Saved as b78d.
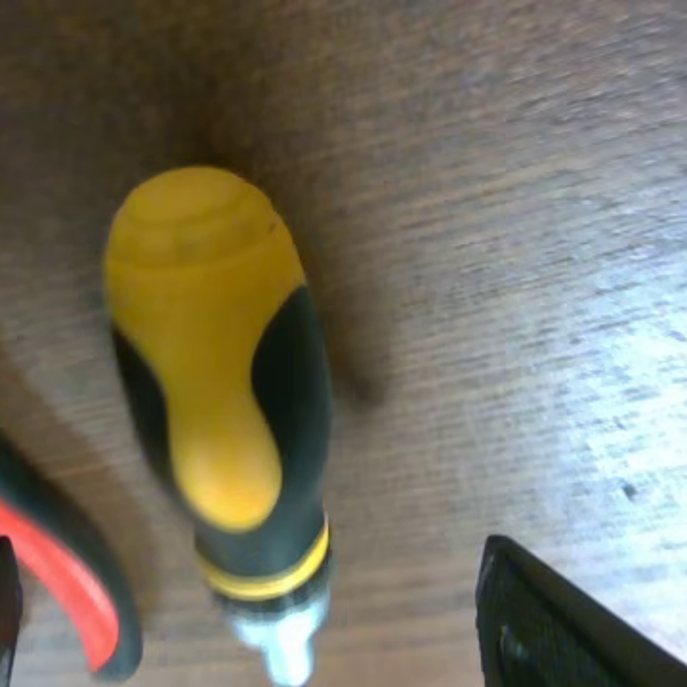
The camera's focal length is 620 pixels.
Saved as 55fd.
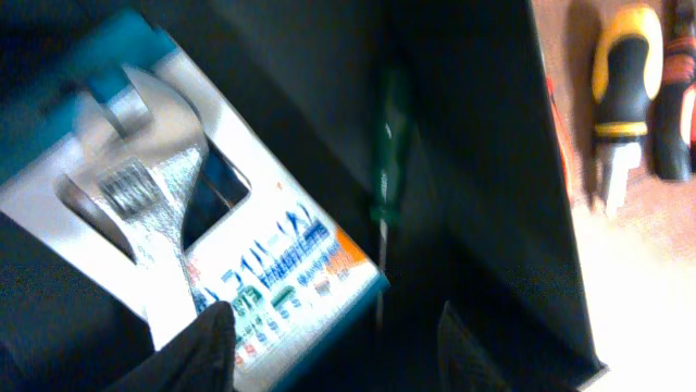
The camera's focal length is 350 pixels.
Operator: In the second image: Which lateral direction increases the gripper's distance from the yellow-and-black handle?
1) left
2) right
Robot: 1
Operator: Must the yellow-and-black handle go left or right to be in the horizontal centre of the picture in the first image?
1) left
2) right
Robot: 2
